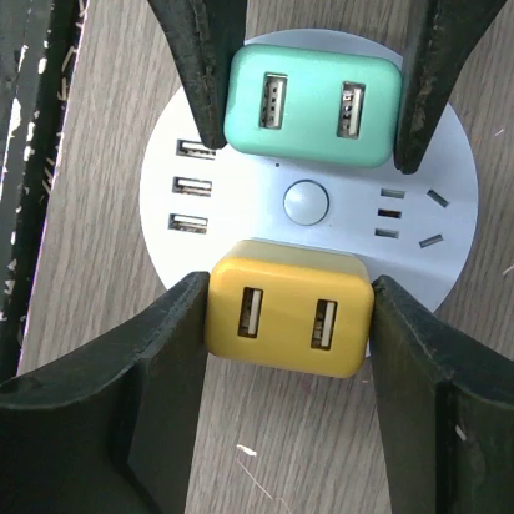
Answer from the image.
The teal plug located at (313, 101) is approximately 2.4 cm in width.
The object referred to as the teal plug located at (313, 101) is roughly 3.8 cm long.
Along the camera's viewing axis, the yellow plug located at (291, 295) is 12.6 cm out.
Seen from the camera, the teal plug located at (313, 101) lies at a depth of 12.1 cm.
